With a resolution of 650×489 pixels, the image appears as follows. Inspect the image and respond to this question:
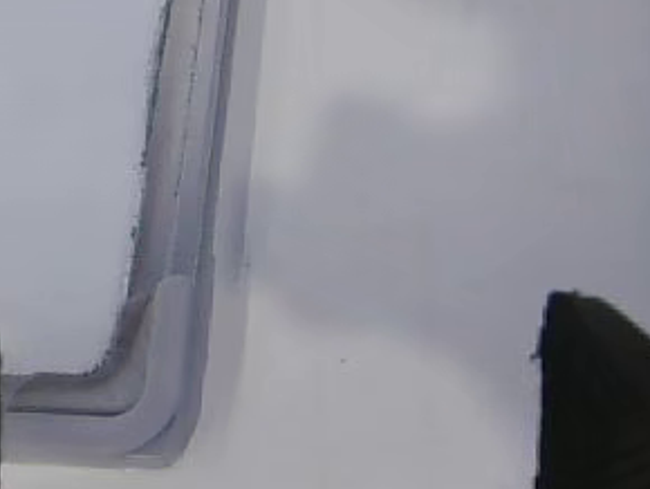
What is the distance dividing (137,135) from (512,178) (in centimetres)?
11.2

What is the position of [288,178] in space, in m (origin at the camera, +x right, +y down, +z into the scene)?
(-0.011, -0.020, 0.327)

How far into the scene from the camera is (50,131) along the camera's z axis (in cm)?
32.3

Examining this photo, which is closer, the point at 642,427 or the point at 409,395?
the point at 642,427

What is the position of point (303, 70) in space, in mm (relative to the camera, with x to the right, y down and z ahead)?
(-7, -55, 342)

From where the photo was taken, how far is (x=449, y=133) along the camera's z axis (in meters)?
0.34

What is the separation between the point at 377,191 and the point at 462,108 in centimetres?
4.0

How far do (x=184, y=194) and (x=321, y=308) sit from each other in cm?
5.0

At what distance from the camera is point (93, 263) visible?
30.5 centimetres

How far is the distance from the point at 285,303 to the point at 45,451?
2.99 inches

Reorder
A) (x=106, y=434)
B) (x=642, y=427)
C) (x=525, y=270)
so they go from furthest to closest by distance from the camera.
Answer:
1. (x=525, y=270)
2. (x=106, y=434)
3. (x=642, y=427)

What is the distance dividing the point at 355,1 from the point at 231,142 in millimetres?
65

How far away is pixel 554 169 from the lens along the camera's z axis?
332 millimetres

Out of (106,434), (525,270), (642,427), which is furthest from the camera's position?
(525,270)

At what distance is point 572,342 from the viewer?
114 millimetres

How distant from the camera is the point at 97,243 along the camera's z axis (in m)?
0.31

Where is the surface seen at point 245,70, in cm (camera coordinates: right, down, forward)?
(-2.5, -5.4, 34.1)

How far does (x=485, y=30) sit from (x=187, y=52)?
9.6 cm

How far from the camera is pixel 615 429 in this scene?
10.4 cm

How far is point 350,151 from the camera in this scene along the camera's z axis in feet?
1.09

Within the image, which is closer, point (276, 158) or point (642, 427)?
point (642, 427)

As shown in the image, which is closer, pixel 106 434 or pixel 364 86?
pixel 106 434

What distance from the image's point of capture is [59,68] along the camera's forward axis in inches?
13.05
